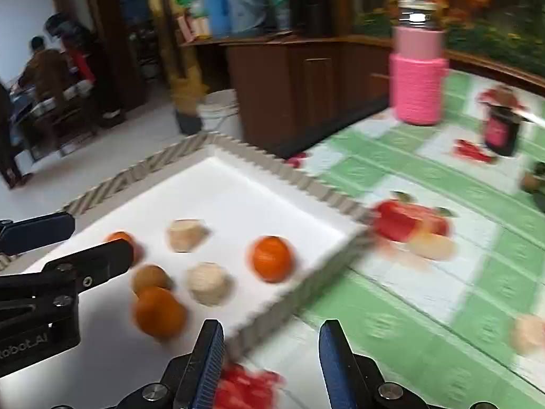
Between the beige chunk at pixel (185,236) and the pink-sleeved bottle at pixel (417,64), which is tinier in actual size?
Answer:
beige chunk
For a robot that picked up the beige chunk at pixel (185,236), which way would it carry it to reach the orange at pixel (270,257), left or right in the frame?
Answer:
right
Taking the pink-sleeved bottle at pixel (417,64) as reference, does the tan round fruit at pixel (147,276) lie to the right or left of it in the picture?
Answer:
left
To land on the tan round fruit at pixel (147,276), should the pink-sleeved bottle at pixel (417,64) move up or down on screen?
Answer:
down
